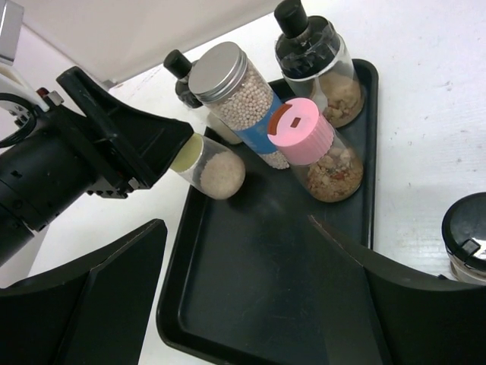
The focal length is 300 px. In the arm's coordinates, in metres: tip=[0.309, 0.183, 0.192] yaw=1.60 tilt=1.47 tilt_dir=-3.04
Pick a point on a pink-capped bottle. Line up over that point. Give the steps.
Pink-capped bottle: pixel (323, 160)
Going straight down, the gripper lands at: (346, 290)
Gap right in the picture ≈ 0.024 m (measured in the arm's xy plane; from this camera angle, the point appears left of the landing spot)
Gap up in the picture ≈ 0.088 m
Picture right, in the arm's axes = (cos(yaw), sin(yaw)) = (cos(1.60), sin(1.60)) = (-0.029, 1.000)
Picture up, in the arm's axes = (-sin(yaw), cos(yaw)) = (-1.000, -0.029)
Move = gap right * picture right + gap up * picture up = 0.024 * (-0.029, 1.000) + 0.088 * (-1.000, -0.029) = (-0.089, 0.021) m
Target = tip + move = (0.309, 0.183) + (-0.089, 0.021) = (0.220, 0.204) m
Length of the move = sqrt((-0.089)^2 + 0.021^2) = 0.091 m
Lined up before moving (within 0.02 m)? 0.091 >= 0.02, so no
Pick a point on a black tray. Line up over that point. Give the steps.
Black tray: pixel (235, 306)
Going straight down, the gripper lands at: (346, 290)
Gap right in the picture ≈ -0.121 m
Gap up in the picture ≈ 0.001 m
Picture right, in the arm's axes = (cos(yaw), sin(yaw)) = (cos(1.60), sin(1.60)) = (-0.029, 1.000)
Picture up, in the arm's axes = (-sin(yaw), cos(yaw)) = (-1.000, -0.029)
Move = gap right * picture right + gap up * picture up = -0.121 * (-0.029, 1.000) + 0.001 * (-1.000, -0.029) = (0.003, -0.121) m
Target = tip + move = (0.309, 0.183) + (0.003, -0.121) = (0.312, 0.062) m
Length of the move = sqrt(0.003^2 + (-0.121)^2) = 0.121 m
Lined up before moving (within 0.02 m)? 0.121 >= 0.02, so no
